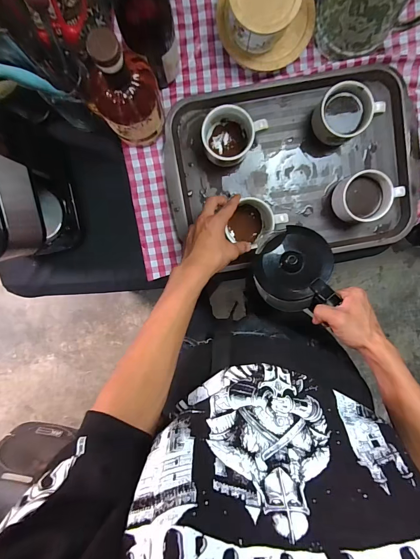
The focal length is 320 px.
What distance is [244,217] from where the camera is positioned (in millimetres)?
562

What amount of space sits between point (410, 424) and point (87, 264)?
21.35 inches

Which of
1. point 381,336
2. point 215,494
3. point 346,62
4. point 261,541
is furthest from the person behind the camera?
point 346,62

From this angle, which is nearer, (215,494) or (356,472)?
(215,494)

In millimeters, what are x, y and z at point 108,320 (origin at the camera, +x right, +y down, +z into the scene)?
(-404, 162, 1262)

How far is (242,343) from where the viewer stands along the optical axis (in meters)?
0.427

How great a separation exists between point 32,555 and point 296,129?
0.622 meters

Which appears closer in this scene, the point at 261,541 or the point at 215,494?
the point at 261,541

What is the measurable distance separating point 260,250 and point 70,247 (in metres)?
0.319

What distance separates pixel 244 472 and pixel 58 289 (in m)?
0.482

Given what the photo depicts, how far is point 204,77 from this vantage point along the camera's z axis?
1.767 ft

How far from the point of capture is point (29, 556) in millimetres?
199

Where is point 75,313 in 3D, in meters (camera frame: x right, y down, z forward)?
(-0.536, 0.137, 1.265)

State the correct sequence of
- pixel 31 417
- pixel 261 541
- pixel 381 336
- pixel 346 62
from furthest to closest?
pixel 31 417 → pixel 346 62 → pixel 381 336 → pixel 261 541

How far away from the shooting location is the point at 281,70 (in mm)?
536

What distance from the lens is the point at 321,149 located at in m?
0.560

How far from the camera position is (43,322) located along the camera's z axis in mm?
1258

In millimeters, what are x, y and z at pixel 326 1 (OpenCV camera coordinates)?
(173, -413, 471)

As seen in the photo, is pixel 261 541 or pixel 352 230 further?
pixel 352 230

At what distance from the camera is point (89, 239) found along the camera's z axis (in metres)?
0.573

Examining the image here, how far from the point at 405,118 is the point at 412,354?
3.588 feet

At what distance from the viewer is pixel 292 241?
0.473 meters

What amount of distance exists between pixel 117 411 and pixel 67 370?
1.112 metres
